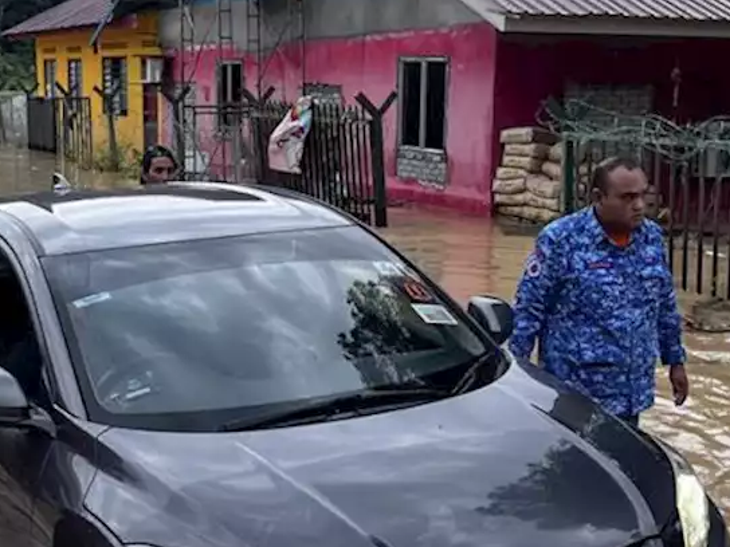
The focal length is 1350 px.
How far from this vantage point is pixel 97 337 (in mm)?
4243

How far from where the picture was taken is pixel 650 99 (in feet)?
54.3

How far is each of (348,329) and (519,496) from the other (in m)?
1.08

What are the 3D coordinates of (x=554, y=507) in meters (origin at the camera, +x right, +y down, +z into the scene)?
(0.50, 0.62, 3.56)

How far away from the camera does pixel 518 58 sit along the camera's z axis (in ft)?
52.6

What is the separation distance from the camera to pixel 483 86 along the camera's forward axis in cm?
1618

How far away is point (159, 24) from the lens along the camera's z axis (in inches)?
1030

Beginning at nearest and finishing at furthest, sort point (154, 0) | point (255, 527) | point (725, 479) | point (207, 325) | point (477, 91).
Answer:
1. point (255, 527)
2. point (207, 325)
3. point (725, 479)
4. point (477, 91)
5. point (154, 0)

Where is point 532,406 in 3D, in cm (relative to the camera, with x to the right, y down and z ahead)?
(52, 41, 417)

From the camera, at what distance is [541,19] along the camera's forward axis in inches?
554

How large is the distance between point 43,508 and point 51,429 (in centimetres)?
24

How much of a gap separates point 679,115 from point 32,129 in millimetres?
17983

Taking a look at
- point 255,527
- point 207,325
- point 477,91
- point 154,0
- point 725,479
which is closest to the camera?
point 255,527

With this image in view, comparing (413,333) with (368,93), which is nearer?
(413,333)

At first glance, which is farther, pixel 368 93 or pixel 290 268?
pixel 368 93

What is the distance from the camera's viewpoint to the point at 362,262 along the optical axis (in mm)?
4818

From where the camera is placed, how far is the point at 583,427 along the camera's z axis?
4089 mm

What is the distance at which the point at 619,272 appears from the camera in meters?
5.05

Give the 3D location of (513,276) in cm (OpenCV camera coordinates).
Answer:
(134, 3, 1225)

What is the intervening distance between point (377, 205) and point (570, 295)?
1015 cm

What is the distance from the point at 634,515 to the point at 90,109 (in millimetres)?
23692

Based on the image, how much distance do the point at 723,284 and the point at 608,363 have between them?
21.7 feet

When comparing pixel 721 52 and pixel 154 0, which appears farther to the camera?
pixel 154 0
